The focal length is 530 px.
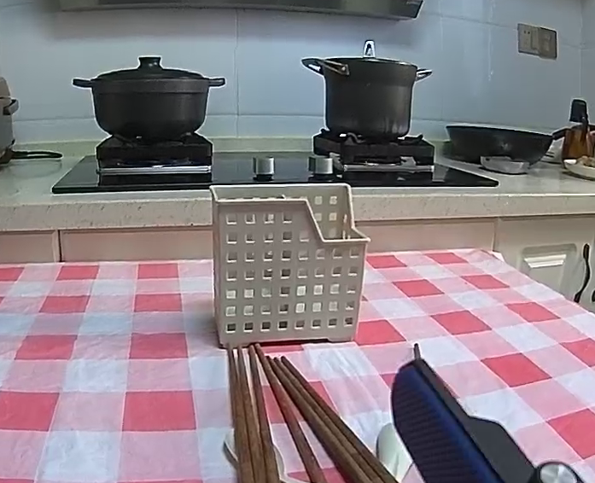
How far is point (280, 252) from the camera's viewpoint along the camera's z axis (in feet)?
1.597

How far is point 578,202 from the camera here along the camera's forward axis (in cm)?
93.0

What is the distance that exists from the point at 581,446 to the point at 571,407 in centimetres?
5.8

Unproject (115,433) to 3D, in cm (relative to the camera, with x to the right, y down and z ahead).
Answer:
(-12.8, 14.4, 35.5)

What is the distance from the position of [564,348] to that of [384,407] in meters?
0.245

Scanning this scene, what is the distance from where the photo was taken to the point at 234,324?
50.1cm

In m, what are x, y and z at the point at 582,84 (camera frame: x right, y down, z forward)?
(1.016, -0.509, 1.580)

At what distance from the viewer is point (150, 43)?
119.7 centimetres

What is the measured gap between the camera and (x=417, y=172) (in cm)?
104.5

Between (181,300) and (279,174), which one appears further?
(279,174)

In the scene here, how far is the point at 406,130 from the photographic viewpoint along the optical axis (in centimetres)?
107.2

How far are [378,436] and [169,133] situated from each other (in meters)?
0.724

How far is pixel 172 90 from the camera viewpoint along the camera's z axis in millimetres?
903

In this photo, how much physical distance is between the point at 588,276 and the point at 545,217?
7.77 inches

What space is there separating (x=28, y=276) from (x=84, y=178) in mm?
250

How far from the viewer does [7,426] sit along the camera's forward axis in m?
0.341

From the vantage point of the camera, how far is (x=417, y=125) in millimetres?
1449

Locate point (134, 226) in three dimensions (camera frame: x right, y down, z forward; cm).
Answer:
(-22.8, -2.1, 71.6)

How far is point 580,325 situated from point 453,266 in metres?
0.247

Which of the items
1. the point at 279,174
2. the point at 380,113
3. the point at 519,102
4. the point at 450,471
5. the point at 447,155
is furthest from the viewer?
the point at 519,102

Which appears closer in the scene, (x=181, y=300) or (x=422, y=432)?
(x=422, y=432)

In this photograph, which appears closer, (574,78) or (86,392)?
(86,392)

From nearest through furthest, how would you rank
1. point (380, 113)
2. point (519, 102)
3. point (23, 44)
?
point (380, 113), point (23, 44), point (519, 102)
